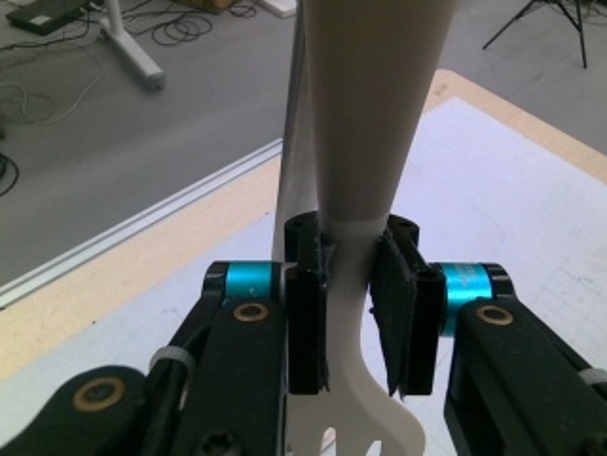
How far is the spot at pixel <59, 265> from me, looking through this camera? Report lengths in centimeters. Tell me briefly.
Estimated at 110.5 cm.
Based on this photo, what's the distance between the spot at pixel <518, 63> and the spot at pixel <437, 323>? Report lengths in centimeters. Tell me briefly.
My estimate is 256.6 cm.
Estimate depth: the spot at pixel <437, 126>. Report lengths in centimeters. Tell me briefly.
I'd estimate 59.7 cm.
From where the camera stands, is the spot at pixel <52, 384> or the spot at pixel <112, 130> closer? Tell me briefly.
The spot at pixel <52, 384> is nearer.
